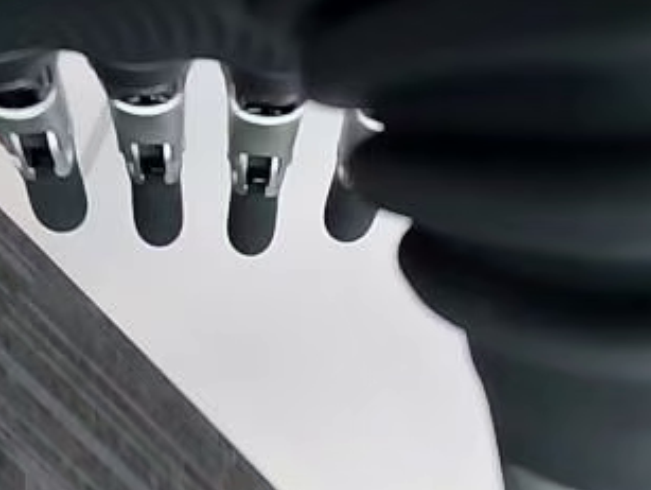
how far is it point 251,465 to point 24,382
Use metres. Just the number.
0.241
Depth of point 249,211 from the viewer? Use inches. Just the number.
6.6
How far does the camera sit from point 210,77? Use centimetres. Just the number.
33.0
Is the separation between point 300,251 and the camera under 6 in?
nope
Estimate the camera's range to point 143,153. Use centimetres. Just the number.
15.3
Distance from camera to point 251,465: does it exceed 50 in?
nope
